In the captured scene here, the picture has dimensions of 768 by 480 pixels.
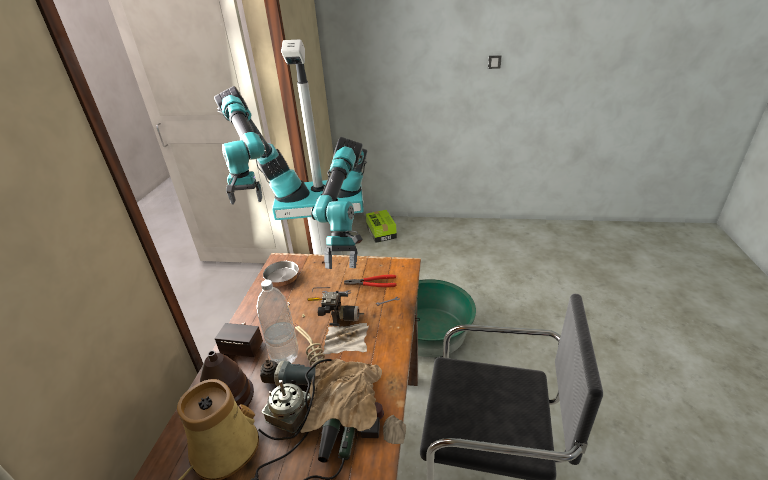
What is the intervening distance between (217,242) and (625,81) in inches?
120.80

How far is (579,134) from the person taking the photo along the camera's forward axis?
10.415 ft

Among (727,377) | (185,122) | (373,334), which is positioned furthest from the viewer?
(185,122)

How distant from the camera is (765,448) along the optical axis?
6.243ft

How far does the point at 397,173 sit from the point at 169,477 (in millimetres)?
2743

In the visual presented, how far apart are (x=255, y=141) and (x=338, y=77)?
5.879 feet

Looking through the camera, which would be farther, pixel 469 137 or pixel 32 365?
pixel 469 137

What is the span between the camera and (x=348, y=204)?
1.536 m

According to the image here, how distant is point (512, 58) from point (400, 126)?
0.911 meters

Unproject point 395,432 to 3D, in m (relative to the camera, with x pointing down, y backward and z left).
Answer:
(0.545, -1.230, -0.033)

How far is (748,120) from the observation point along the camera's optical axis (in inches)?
116.90

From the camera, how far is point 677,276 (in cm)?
289.7

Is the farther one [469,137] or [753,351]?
[469,137]

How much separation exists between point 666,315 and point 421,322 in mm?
1466

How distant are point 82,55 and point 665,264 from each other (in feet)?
15.673

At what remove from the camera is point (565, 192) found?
3436 millimetres

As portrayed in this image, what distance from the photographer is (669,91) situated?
293.7 centimetres

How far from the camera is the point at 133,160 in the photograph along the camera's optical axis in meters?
4.188

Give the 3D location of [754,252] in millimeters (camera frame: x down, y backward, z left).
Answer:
(86, -2977, -2539)

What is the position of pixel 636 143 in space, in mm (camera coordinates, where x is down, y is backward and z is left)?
(-701, -3155, -1834)

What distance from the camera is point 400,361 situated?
145.0 centimetres

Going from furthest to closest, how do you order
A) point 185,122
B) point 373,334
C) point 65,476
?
point 185,122 > point 373,334 > point 65,476
